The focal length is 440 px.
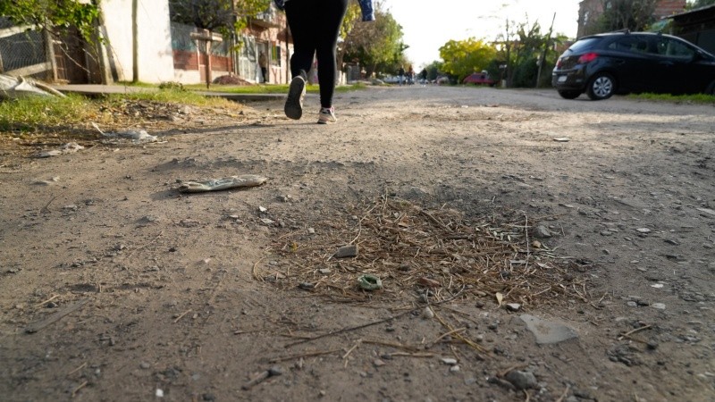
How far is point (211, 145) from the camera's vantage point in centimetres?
315

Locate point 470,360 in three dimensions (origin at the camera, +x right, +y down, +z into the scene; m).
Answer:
(0.29, 0.40, 1.12)

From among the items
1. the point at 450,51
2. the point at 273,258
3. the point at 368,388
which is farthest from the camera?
the point at 450,51

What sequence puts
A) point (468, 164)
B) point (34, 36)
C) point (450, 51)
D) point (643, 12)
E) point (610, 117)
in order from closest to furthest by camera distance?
1. point (468, 164)
2. point (610, 117)
3. point (34, 36)
4. point (643, 12)
5. point (450, 51)

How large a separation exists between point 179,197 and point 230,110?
3.64 metres

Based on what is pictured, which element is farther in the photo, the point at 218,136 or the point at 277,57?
the point at 277,57

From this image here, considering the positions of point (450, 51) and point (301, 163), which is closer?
point (301, 163)

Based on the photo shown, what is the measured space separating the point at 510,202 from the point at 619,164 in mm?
1043

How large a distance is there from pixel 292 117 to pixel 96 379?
10.7 ft

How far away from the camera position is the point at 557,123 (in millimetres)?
4359

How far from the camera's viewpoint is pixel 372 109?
589 centimetres

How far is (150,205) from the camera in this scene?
201 cm

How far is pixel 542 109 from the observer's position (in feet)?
20.1

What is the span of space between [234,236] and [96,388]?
0.81 m

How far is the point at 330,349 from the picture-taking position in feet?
3.74

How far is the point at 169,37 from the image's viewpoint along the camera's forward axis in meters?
13.9

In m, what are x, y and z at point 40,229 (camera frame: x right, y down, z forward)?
(-1.30, 0.12, 1.81)

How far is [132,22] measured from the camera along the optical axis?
12.1 m

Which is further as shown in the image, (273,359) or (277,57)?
(277,57)

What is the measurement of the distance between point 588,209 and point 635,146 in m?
1.50

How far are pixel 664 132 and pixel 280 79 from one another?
84.1ft

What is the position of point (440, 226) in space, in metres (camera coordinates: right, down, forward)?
(0.36, 0.11, 1.91)

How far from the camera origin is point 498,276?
1555 mm
